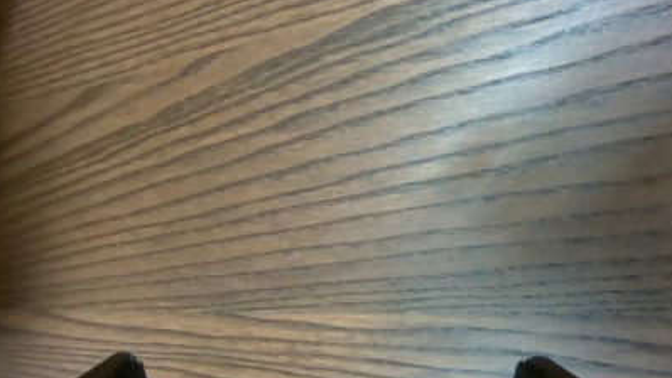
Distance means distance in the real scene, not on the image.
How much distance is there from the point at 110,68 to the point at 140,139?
0.038 metres

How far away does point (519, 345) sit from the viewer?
0.675 ft

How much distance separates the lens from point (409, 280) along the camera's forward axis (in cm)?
22.0

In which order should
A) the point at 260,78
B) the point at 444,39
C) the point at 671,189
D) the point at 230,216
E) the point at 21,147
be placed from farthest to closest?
the point at 21,147 → the point at 230,216 → the point at 260,78 → the point at 444,39 → the point at 671,189

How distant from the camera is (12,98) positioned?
11.86 inches

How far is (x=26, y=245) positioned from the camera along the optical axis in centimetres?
32.0

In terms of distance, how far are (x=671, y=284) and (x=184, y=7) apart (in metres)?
0.218

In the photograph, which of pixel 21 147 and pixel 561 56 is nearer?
pixel 561 56

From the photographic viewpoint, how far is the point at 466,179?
0.203 meters

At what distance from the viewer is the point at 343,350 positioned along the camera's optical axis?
9.42 inches

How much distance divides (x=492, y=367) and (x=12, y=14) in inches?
11.61

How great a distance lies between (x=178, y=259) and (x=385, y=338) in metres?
0.111

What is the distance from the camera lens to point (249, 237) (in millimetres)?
249

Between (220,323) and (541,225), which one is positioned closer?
(541,225)

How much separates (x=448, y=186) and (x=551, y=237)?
4.0 centimetres

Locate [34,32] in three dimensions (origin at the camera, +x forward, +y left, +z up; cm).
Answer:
(28.4, 15.9, 8.2)

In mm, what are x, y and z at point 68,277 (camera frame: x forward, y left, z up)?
(309, 152, -51)

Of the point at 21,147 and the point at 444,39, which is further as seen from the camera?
the point at 21,147

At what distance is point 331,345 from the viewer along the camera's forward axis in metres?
0.241

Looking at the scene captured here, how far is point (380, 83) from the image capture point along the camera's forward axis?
0.210m

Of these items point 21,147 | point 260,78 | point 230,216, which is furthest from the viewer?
point 21,147

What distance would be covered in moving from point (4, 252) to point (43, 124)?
0.308 feet

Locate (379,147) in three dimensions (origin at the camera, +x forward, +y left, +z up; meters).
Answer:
(0.215, -0.017, 0.016)
